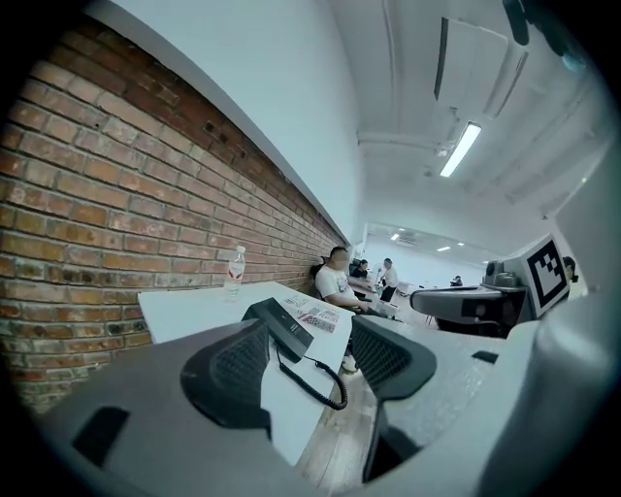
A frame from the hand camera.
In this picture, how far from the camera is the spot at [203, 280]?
54.5 centimetres
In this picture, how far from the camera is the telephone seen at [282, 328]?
36.7 centimetres
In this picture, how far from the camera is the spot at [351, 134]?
153.5 centimetres
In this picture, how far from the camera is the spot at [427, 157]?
189.9 centimetres
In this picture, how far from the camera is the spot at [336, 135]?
112.5 centimetres
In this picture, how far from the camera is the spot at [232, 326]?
7.9 centimetres
